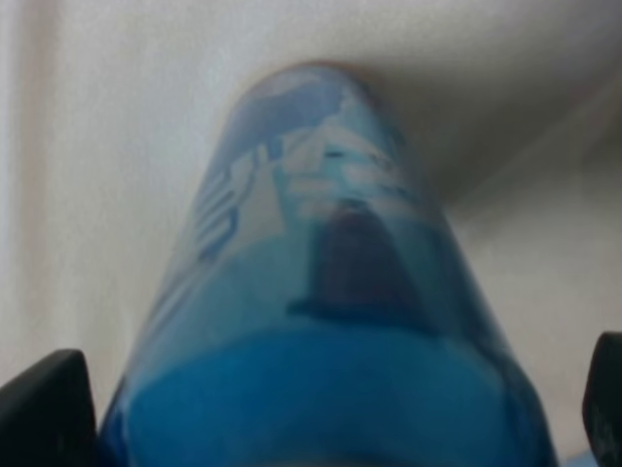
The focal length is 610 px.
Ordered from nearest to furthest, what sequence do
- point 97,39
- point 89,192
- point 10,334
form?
point 97,39 < point 89,192 < point 10,334

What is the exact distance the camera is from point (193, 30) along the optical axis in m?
0.207

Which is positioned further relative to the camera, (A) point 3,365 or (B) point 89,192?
(A) point 3,365

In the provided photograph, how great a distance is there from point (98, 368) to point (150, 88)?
0.413 feet

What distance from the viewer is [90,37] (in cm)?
20.7

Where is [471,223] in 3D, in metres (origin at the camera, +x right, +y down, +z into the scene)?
(0.063, -0.004, 0.242)

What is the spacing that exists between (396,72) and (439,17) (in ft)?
0.072

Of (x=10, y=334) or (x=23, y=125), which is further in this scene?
(x=10, y=334)

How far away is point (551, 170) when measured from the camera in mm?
233

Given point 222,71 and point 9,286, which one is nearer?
point 222,71

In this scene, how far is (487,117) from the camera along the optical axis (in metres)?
0.223

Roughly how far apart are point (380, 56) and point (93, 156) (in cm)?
11.0

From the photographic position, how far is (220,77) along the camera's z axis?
214 millimetres

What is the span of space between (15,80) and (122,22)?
43mm

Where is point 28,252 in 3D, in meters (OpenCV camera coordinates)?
(-0.111, 0.007, 0.242)

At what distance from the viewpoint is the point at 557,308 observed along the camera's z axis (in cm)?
26.1

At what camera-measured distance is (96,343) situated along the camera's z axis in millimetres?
261

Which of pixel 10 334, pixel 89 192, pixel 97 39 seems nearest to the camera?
pixel 97 39

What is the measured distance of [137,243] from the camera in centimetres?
24.1

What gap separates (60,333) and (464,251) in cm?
17.0

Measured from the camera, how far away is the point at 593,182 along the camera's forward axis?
0.236 m

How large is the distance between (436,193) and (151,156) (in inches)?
4.24

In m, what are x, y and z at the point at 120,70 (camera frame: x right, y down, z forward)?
(-0.066, -0.056, 0.212)
